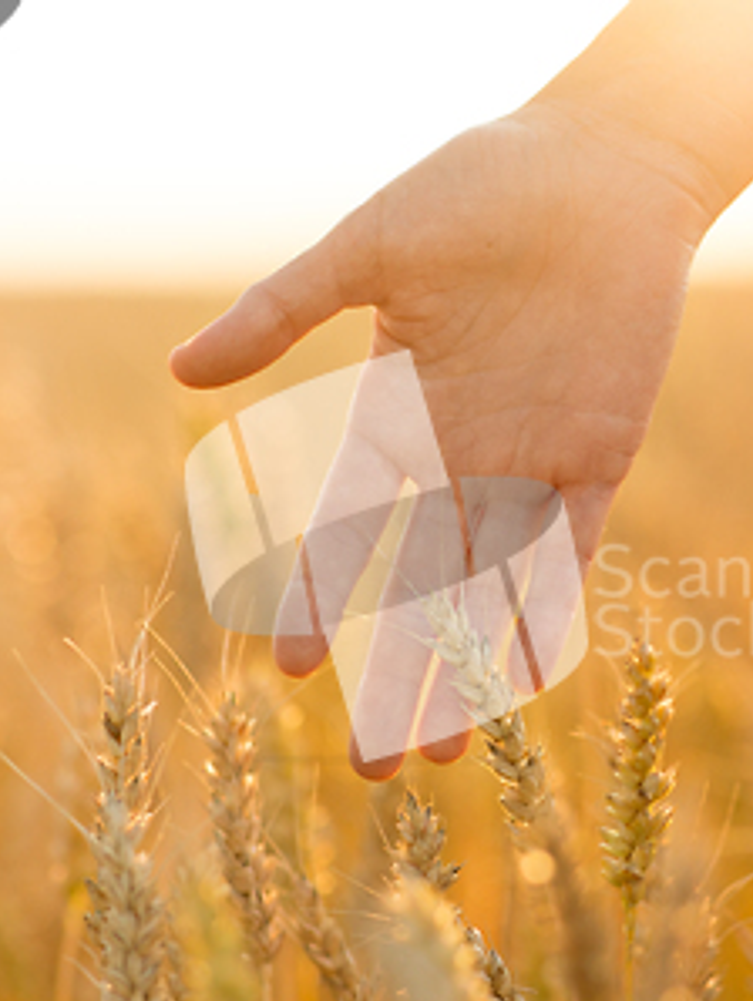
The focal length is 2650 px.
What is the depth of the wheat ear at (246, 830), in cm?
71.4
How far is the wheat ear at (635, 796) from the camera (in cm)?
71.8
